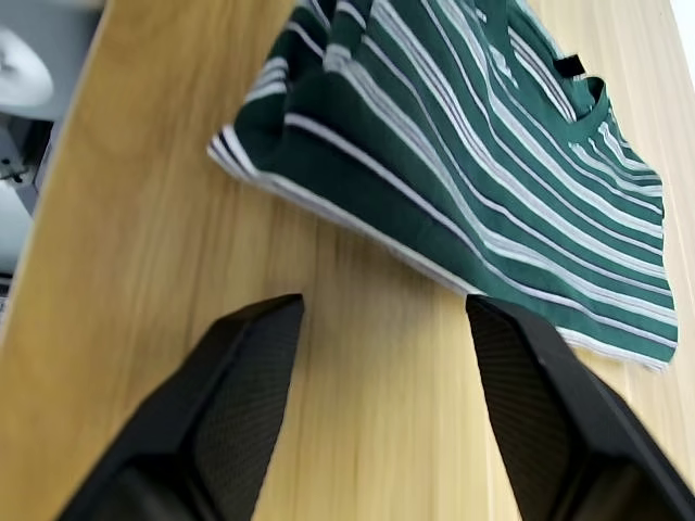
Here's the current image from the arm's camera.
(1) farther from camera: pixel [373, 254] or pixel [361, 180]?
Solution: pixel [373, 254]
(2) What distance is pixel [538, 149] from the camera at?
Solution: 19 cm
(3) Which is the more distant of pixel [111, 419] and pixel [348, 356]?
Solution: pixel [348, 356]
